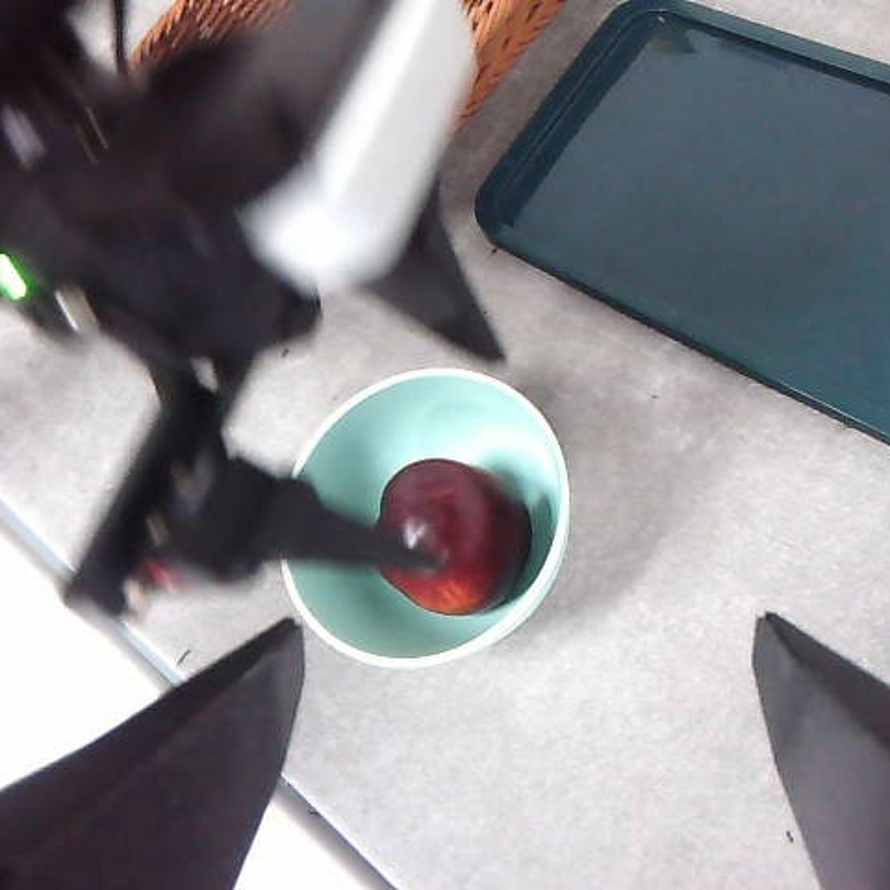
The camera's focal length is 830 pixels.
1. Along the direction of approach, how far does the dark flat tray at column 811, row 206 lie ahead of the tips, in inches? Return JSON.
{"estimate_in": 11.3}
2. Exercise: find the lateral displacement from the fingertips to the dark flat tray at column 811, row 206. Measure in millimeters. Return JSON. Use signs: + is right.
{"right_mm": 128}
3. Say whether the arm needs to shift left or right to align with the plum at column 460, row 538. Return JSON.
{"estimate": "left"}
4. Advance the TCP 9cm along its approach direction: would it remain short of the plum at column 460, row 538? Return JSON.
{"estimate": true}
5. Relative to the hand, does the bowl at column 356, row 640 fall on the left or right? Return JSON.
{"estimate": "left"}
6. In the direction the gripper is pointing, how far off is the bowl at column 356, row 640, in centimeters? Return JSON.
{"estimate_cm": 15.3}
